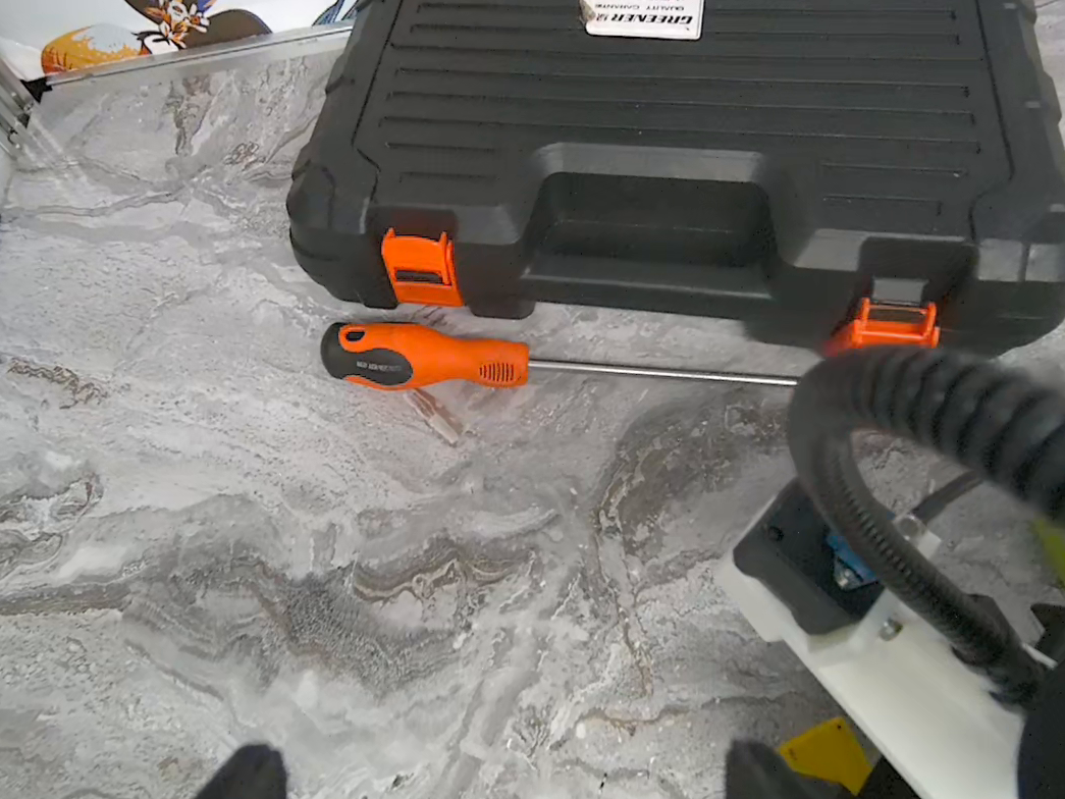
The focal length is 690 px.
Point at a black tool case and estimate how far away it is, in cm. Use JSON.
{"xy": [686, 116], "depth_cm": 33.5}
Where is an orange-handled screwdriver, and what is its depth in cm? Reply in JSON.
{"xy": [427, 357], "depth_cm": 35.4}
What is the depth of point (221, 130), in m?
0.488
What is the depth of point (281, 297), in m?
0.415
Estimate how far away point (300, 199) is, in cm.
34.6
